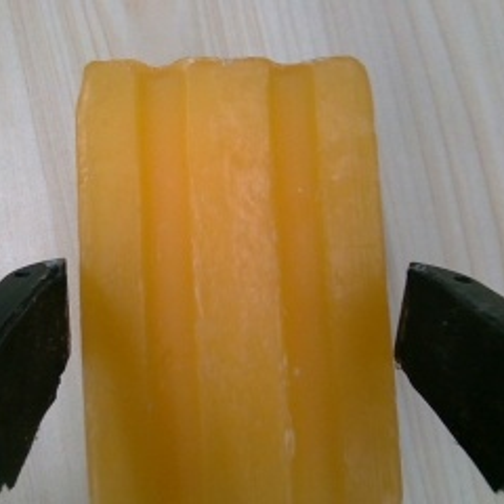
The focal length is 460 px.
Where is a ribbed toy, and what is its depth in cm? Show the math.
Position in the image: (232, 284)
Opposite edges: (80, 287), (386, 278)
Size in the image = sqrt((386 - 80)**2 + (287 - 278)**2) = 306 px
True size ~ 6.7 cm
Depth = focal length * true size / size in the image = 460 * 6.7 / 306 = 10.1 cm
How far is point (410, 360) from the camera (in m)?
0.093
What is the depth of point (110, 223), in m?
0.105
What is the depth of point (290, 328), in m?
0.103
